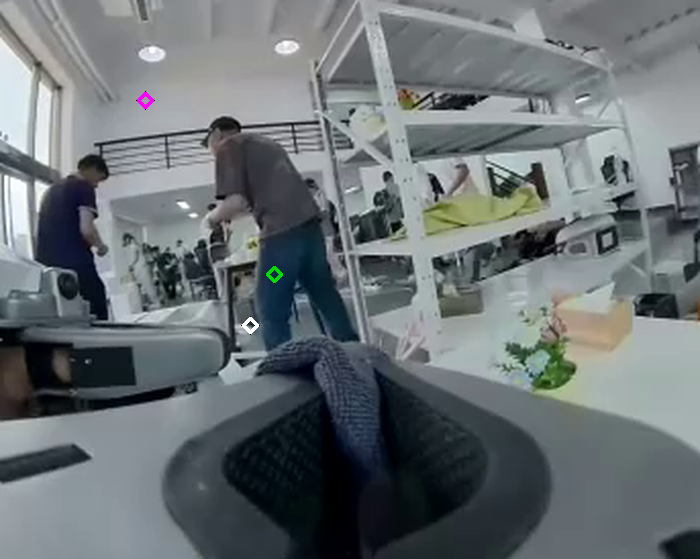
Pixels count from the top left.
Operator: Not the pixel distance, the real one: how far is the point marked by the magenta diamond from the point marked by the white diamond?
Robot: 6.00 m
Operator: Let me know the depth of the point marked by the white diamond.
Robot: 3.22 m
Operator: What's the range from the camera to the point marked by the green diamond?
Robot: 1.50 m
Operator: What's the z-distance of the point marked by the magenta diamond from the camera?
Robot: 5.43 m
